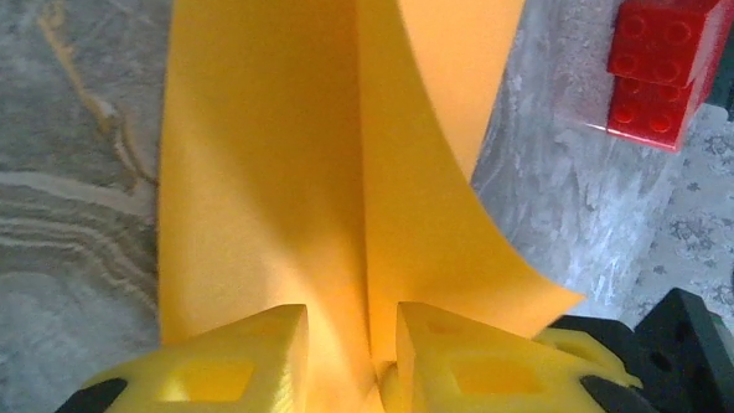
**Looking at the gripper, is the glossy studded red brick @ x=672, y=25 off to its left or its right? Reply in plain English.**
My answer: right.

**What forward distance along the gripper's pointing direction separates the fingertips from the glossy studded red brick @ x=672, y=25? No need to be exact. Reply in plain English.**
13 centimetres forward.

**What's the camera depth reading for the paper @ x=316, y=190? No need to be exact. Reply in plain English.**
The camera is 10 centimetres from the paper @ x=316, y=190.

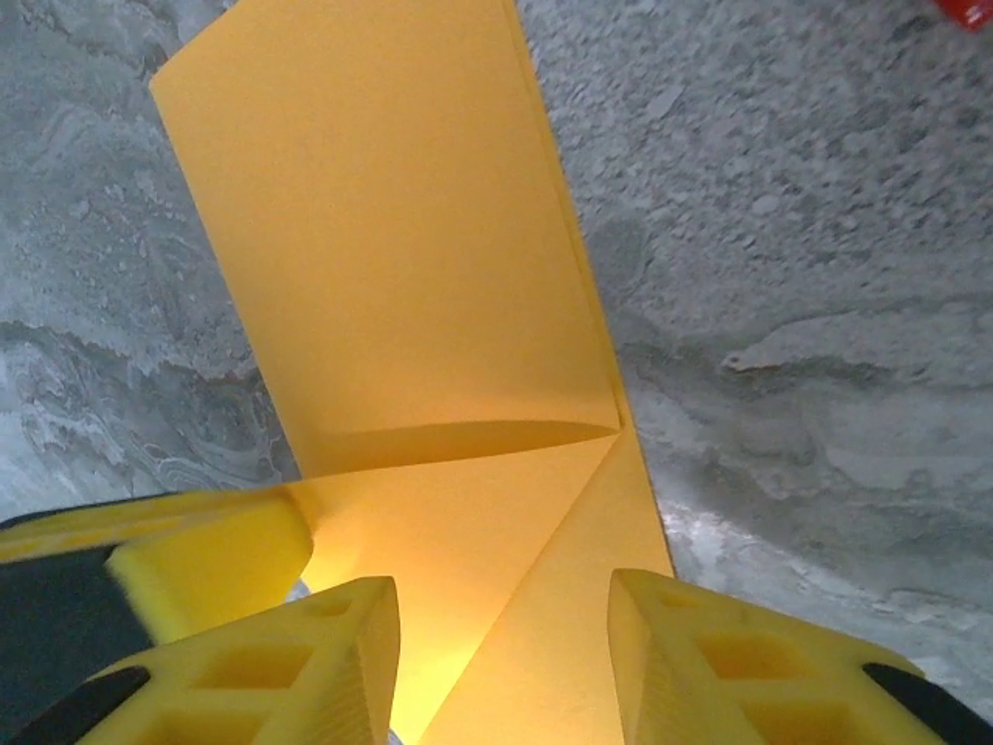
**What forward distance along the gripper's pointing direction separates the fingertips from the paper @ x=501, y=450? No need to be exact. Reply in plain English.**
3 centimetres forward.

